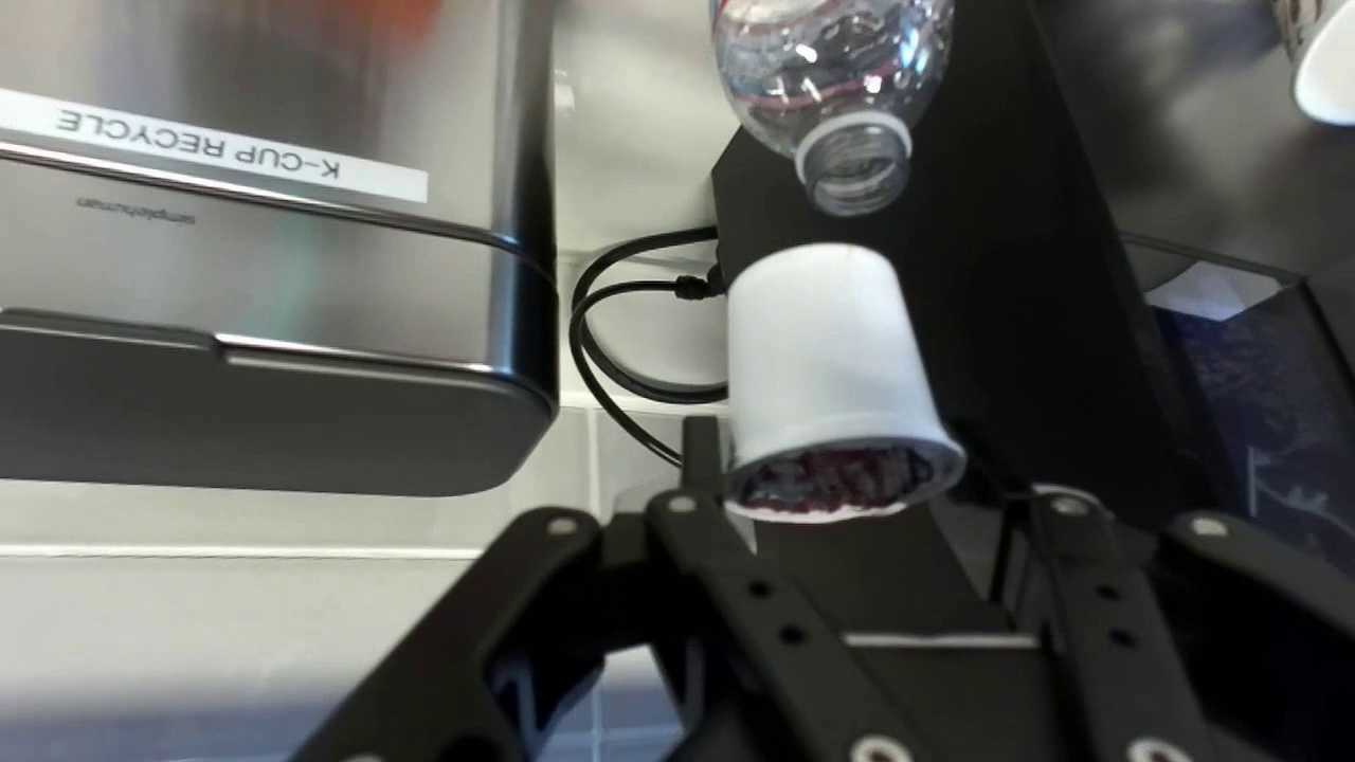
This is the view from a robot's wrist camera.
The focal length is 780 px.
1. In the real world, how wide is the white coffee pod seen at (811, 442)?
~0.039 meters
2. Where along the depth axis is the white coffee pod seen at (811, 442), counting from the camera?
~0.140 meters
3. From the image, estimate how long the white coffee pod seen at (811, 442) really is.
~0.058 meters
